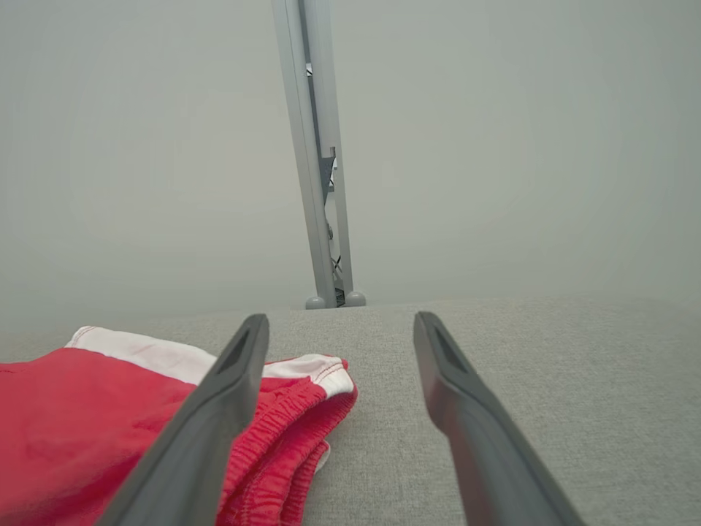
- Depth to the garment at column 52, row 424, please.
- 20.5 centimetres
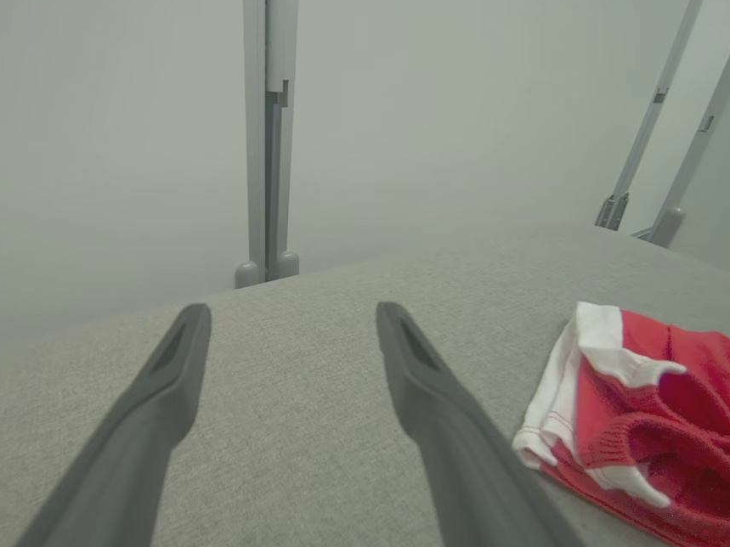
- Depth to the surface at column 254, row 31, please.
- 50.5 centimetres
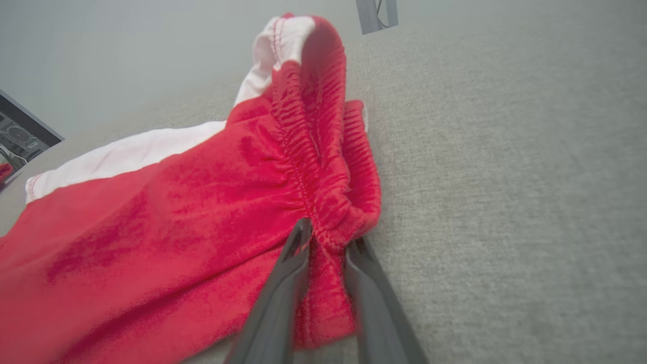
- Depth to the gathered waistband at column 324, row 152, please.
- 10.4 centimetres
